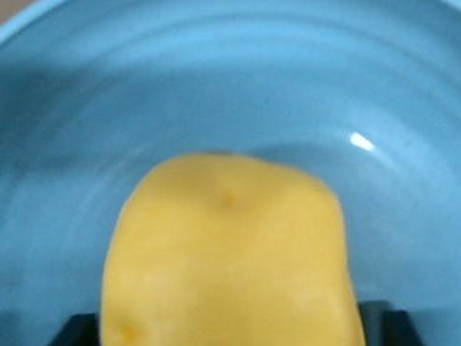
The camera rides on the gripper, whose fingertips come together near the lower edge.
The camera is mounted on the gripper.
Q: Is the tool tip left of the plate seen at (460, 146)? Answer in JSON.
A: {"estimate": true}
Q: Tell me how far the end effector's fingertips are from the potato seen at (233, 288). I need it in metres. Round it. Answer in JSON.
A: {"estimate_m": 0.07}
